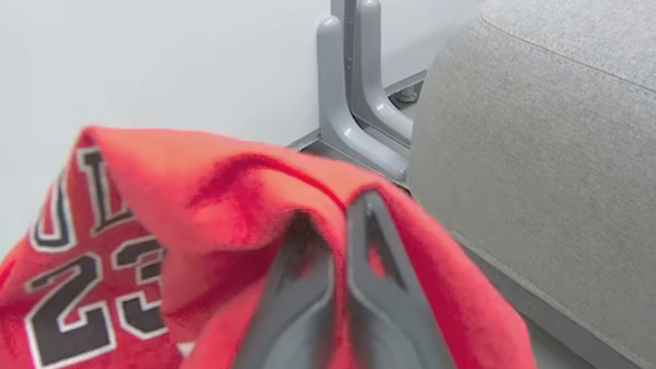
Query: Estimate the distance from the camera to the point at [149, 59].
Result: 21.4 inches, roughly.
Query: Straight-line distance, the point at [586, 353] to the point at [211, 243]?
Result: Looks like 20.4 inches.
Query: Say the depth of the point at [211, 243].
Result: Roughly 3.5 inches from the viewpoint.
